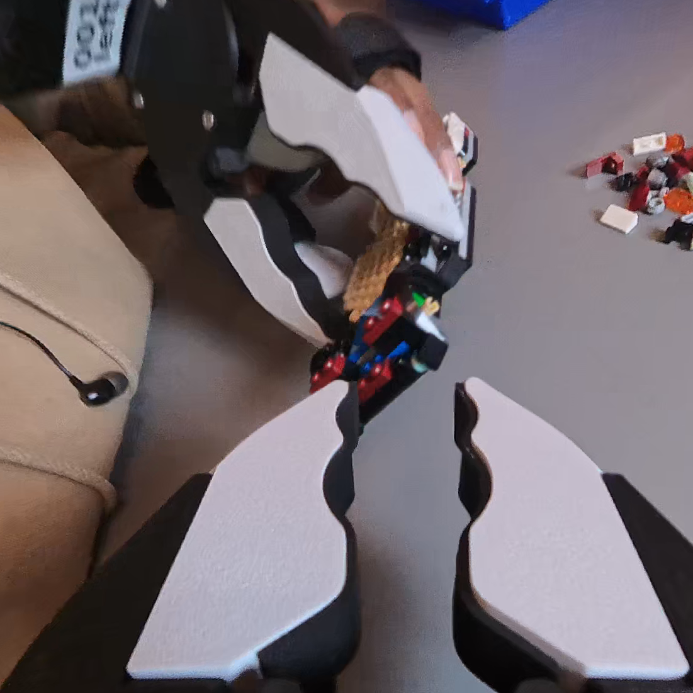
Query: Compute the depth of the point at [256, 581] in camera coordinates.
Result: Roughly 7.1 centimeters from the viewpoint.
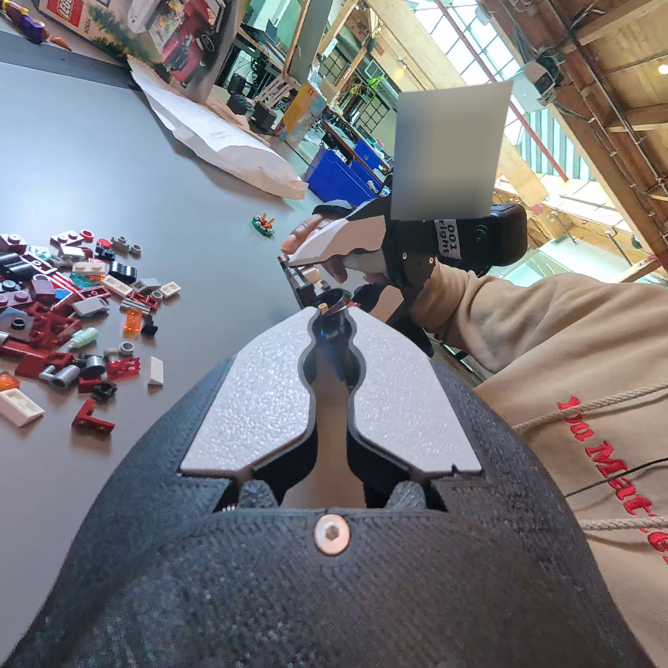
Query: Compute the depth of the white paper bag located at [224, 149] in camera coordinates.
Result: Roughly 38.8 centimeters from the viewpoint.
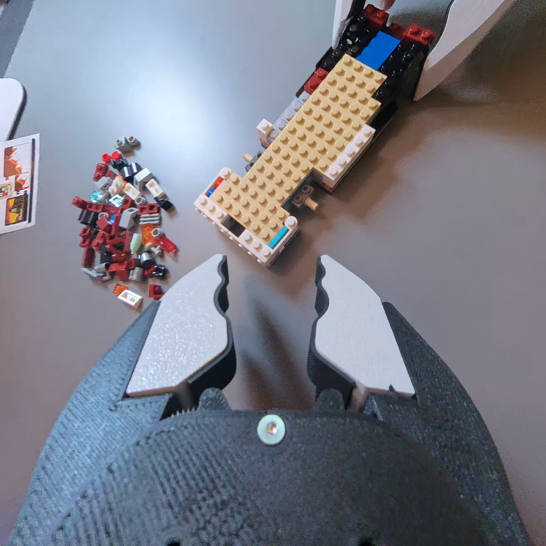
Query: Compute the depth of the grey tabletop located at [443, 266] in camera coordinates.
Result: Roughly 14.0 centimeters from the viewpoint.
